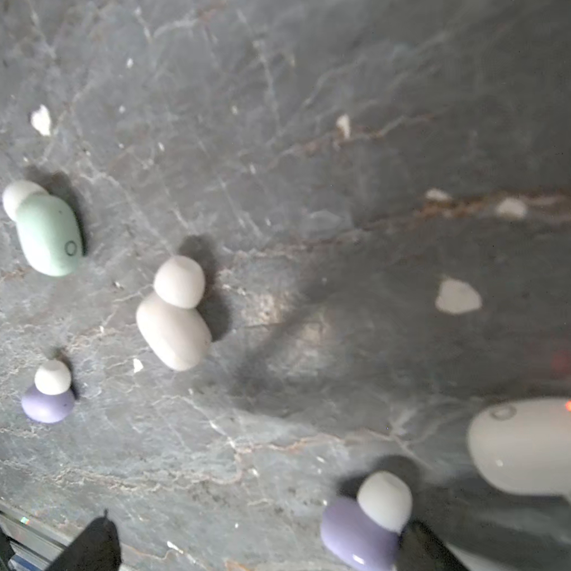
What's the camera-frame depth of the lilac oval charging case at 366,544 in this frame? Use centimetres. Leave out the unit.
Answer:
9.6
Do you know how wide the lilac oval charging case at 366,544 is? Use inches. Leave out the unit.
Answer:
0.5
